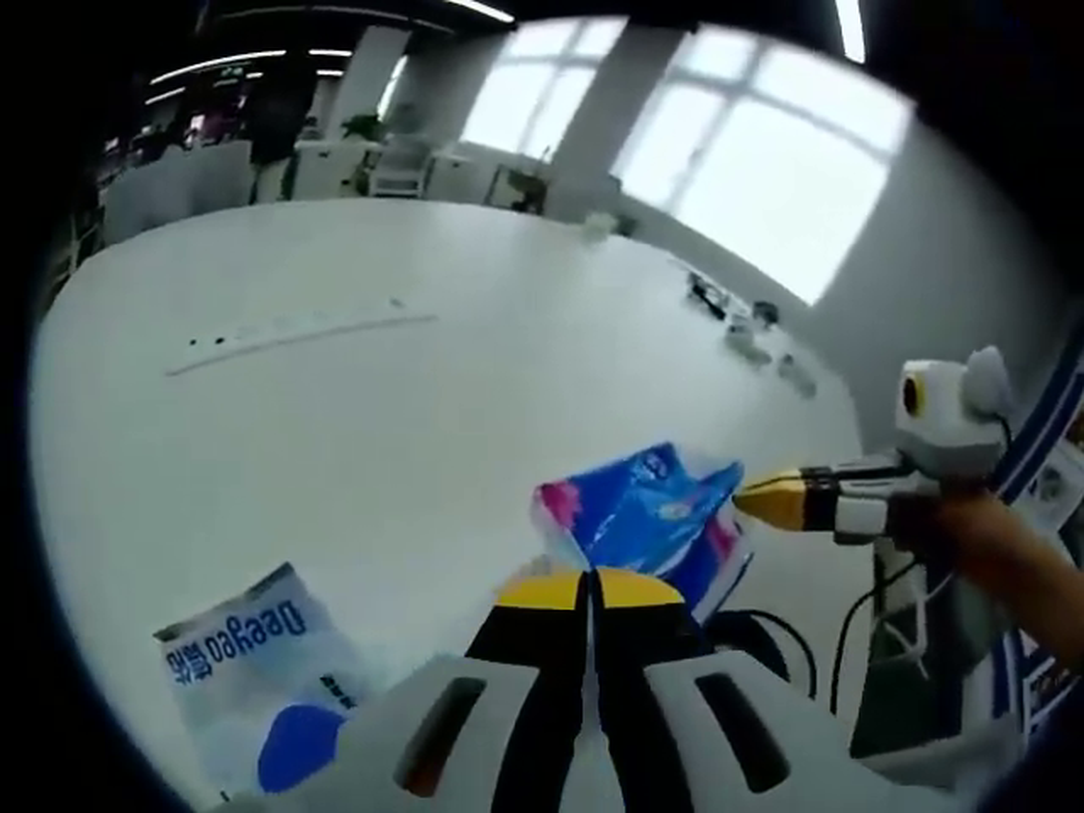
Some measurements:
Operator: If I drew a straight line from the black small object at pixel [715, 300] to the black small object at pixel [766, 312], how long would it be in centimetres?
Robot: 42.8 centimetres.
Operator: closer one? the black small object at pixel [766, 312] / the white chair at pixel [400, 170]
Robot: The black small object.
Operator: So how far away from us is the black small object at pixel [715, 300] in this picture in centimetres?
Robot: 101.0 centimetres.
